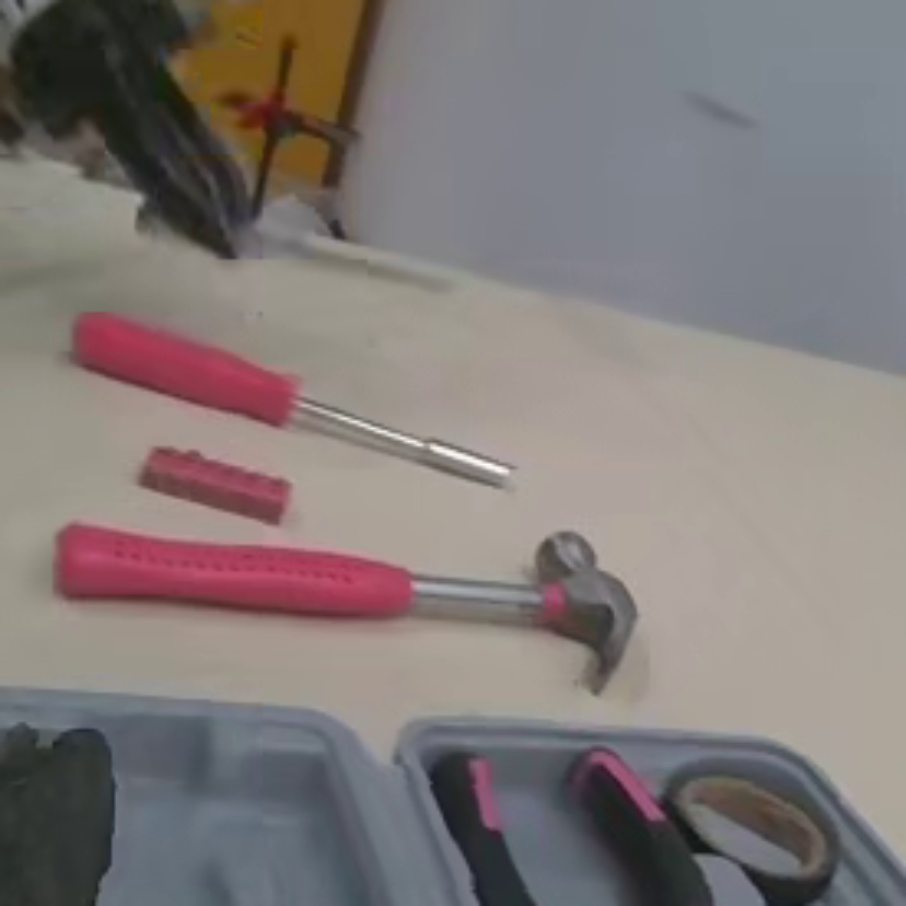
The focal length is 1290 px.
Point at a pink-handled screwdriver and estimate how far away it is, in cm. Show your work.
Position in the image: (126, 349)
Endpoints: (72, 334), (514, 472)
Size in pixels = √((514 − 72)² + (472 − 334)²) = 463 px
Real size ≈ 17.0 cm
Depth = focal length × real size ÷ size in pixels = 1290 × 17.0 ÷ 463 = 47.4 cm
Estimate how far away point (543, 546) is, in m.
0.427
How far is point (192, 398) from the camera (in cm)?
47.1
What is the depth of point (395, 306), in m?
0.664
